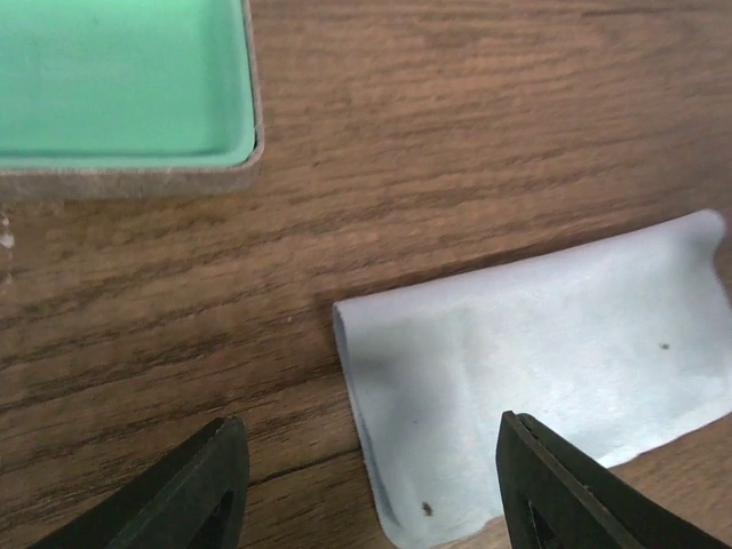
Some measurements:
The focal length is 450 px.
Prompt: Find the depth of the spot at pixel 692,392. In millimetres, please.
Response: around 146 millimetres

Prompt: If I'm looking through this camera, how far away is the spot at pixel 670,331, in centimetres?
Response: around 14.9 centimetres

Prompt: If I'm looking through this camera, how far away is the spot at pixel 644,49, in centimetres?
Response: around 17.8 centimetres

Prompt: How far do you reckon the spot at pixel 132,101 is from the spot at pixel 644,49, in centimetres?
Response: around 18.9 centimetres

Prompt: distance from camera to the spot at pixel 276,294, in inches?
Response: around 4.6 inches

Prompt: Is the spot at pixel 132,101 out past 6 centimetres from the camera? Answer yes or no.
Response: yes

